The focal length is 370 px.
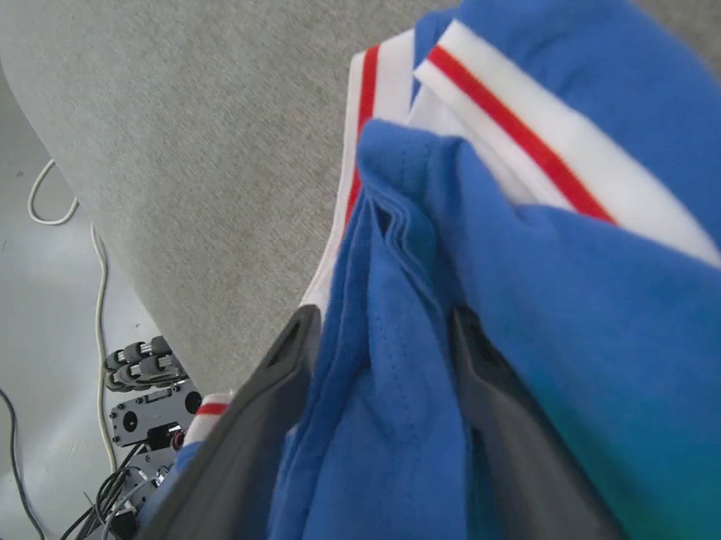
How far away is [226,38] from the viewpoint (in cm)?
15.3

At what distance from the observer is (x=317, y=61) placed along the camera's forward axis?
133 mm

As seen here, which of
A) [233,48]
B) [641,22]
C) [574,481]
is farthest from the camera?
[233,48]

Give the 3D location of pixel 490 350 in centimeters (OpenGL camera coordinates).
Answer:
(3.0, -1.9, -8.4)

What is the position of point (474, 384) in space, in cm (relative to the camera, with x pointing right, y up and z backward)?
(2.5, -2.5, -7.9)

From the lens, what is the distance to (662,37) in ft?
0.26

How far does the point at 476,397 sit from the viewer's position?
7.9 cm

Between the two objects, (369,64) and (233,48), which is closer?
(369,64)

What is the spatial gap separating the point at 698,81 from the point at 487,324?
7.2cm

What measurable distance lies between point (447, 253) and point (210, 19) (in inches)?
5.81

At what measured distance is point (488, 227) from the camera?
0.291 ft

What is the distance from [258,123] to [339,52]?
1.59 inches

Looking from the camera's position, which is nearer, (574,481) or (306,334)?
(574,481)

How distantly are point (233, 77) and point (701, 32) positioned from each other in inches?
5.98

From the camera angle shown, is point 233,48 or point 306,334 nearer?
point 306,334

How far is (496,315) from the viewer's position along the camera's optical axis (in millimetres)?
88

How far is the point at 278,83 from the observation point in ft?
0.46

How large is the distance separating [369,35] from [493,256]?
0.09 meters

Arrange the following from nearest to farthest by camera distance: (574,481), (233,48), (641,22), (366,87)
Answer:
(574,481)
(641,22)
(366,87)
(233,48)

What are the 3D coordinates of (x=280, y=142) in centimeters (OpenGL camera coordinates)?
(-3.0, 4.8, -13.9)

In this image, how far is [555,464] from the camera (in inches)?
2.39

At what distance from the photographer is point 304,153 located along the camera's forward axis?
134 mm
